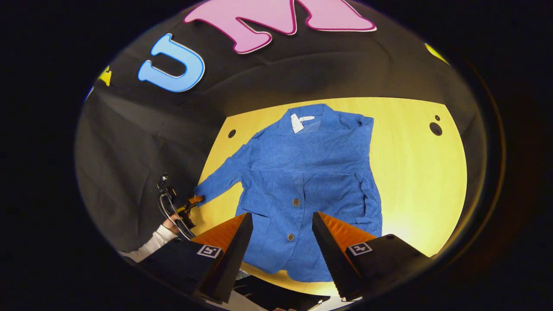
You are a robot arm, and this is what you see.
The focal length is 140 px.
1. What is the Euclidean distance between the collar tag located at [297, 123] and the blue corduroy jacket located at [309, 181] (mm)? Tell me briefly.
Just about 247 millimeters.
2. Given 1200 millimeters, is the collar tag located at [297, 123] nearer the camera than that? (yes/no)
Yes
3. What's the depth of the blue corduroy jacket located at [309, 181] in this frame (mm)? Tell me briefly.
371 millimeters, roughly.
4. Find the depth of the surface at [305, 169]. Give it in mm. Tell me briefly.
Looks like 387 millimeters.
5. How far is the surface at [295, 72] from where the picture was taken (mm)? Tell me briefly.
Roughly 344 millimeters from the viewpoint.
6. How far are the surface at [316, 185] and the surface at [305, 169] from each other (mm)? Tell me briefly.
Straight line: 61 millimeters.
